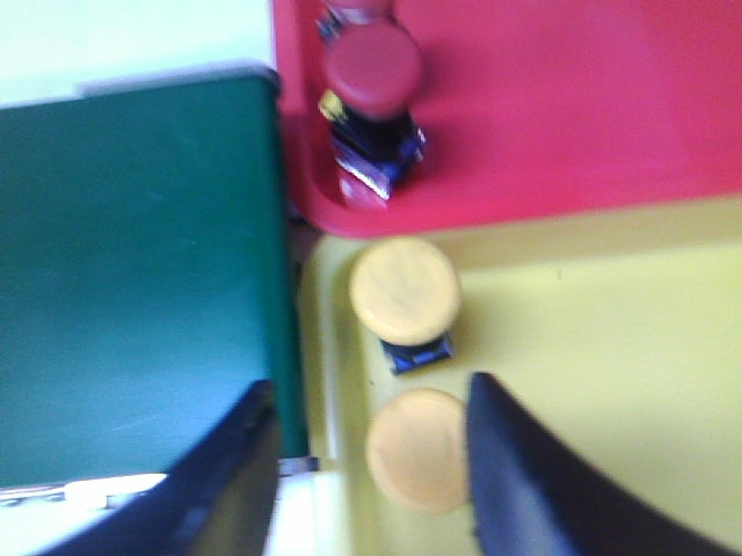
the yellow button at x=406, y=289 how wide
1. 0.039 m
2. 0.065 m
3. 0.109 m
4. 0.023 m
1. 0.039 m
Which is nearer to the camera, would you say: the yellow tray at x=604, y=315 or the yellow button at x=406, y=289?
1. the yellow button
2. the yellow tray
1. the yellow button
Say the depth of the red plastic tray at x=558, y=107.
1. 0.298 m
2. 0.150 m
1. 0.298 m
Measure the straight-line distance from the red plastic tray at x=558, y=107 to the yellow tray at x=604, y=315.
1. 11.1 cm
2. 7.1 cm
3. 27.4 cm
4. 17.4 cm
1. 11.1 cm
